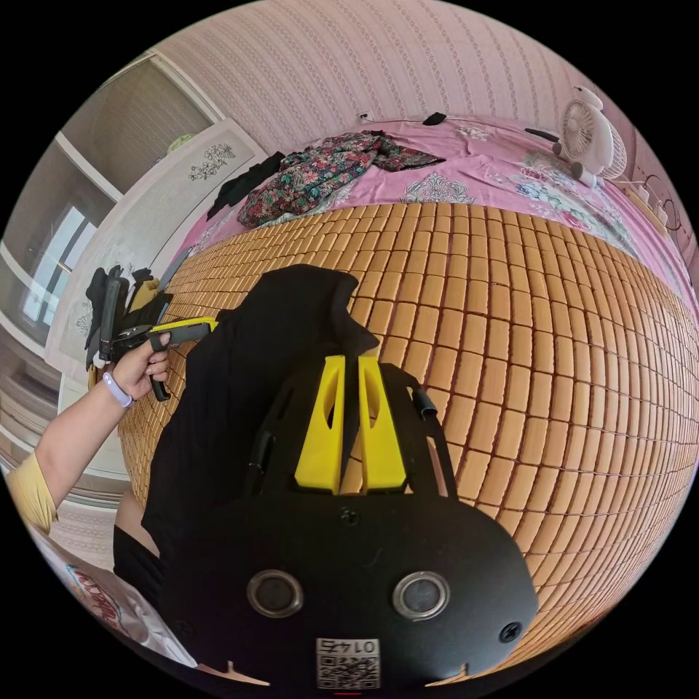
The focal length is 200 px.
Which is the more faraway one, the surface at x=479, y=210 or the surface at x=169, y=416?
the surface at x=169, y=416
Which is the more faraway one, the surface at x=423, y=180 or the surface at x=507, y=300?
the surface at x=423, y=180
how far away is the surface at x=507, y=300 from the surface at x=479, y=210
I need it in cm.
16.3 centimeters
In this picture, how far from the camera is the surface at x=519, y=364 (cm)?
13.9 centimeters
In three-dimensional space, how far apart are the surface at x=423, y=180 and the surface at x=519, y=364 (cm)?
35.2 centimeters
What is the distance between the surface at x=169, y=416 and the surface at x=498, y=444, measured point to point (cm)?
50.6 centimeters
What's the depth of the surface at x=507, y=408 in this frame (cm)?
13.2 centimeters
